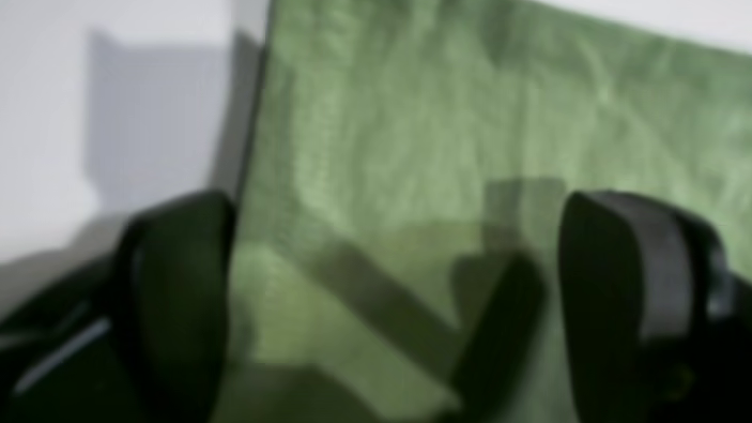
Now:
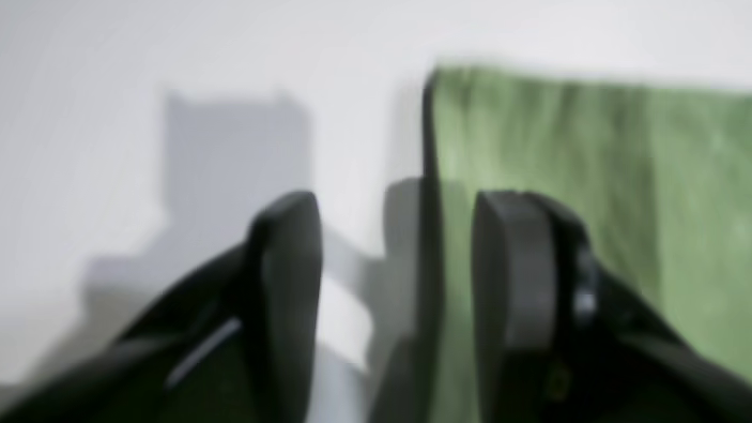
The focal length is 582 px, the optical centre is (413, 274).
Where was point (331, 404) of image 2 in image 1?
hidden
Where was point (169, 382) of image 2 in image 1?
on the gripper
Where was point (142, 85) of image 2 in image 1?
out of view
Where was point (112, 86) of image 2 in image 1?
out of view
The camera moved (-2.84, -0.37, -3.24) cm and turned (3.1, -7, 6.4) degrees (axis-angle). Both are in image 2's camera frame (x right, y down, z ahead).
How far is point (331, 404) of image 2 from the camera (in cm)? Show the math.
Same point in image 1: hidden, so can't triangulate
Depth ~ 15.0 cm
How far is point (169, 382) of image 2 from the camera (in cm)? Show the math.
Same point in image 1: it moves with the camera, so can't triangulate
Depth ~ 7.1 cm
